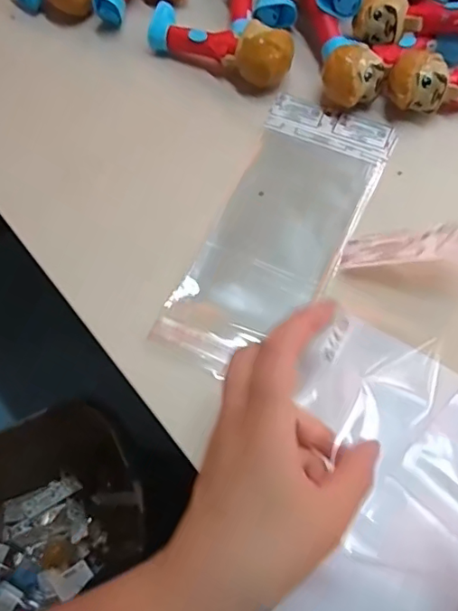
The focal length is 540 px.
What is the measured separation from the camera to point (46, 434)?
101.8cm

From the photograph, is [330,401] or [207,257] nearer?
[330,401]

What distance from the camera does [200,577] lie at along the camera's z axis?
22.8 cm

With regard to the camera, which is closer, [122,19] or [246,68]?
[246,68]

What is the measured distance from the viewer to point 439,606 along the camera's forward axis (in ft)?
0.959

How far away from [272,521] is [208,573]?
0.036 metres

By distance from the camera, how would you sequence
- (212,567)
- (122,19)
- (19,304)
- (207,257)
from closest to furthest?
(212,567) → (122,19) → (207,257) → (19,304)

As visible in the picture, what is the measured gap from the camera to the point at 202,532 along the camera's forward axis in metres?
0.235

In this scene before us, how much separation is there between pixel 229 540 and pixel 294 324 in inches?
4.02

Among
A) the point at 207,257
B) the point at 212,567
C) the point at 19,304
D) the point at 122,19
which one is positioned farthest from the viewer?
the point at 19,304

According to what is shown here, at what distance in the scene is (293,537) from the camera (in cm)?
23.3

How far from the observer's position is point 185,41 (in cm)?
47.3

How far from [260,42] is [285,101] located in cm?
4.8

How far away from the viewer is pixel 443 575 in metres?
0.299

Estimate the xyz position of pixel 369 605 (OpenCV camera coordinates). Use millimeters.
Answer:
(82, 176, 301)

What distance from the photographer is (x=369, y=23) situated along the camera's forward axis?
0.460m

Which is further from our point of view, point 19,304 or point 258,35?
point 19,304

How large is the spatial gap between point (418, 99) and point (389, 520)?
1.030 feet

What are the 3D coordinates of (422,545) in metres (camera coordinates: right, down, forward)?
(0.116, 0.144, 0.308)

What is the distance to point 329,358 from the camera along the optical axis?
0.983 feet

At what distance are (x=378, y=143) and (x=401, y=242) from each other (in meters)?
0.108

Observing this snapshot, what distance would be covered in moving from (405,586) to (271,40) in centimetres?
40.2

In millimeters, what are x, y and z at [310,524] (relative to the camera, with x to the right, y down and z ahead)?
(37, 99, 235)
